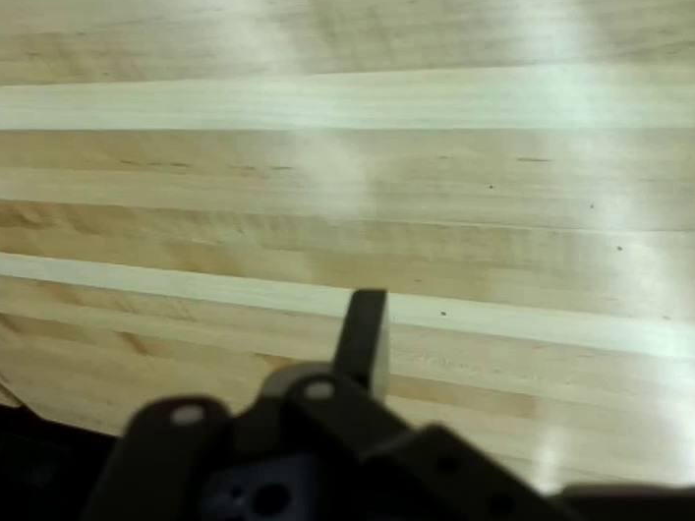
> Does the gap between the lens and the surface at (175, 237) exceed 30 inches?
Nope
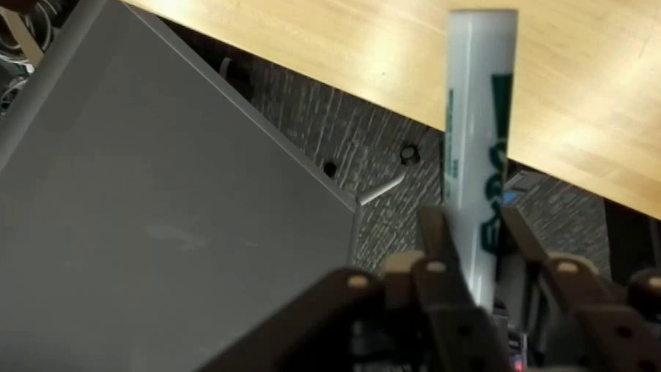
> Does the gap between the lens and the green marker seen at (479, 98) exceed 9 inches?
Nope
